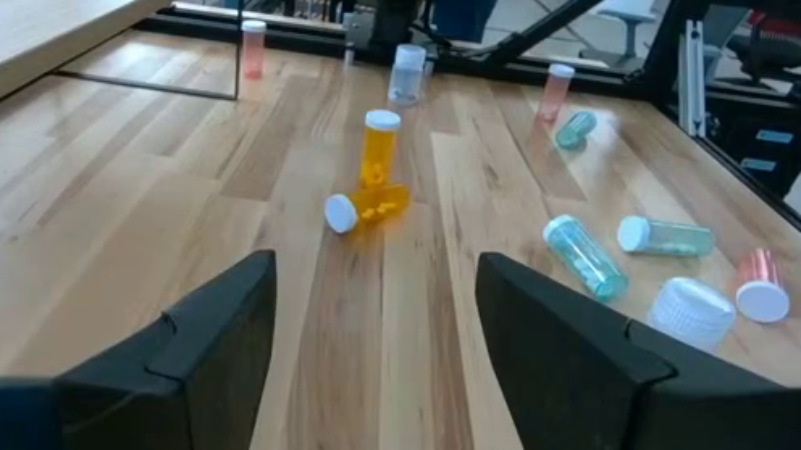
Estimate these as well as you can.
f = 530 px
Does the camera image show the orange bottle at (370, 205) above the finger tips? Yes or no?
yes

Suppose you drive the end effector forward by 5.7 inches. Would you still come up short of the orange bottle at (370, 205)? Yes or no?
yes

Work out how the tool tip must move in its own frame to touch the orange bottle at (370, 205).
right by 0.5 inches, down by 3.6 inches, forward by 10.6 inches

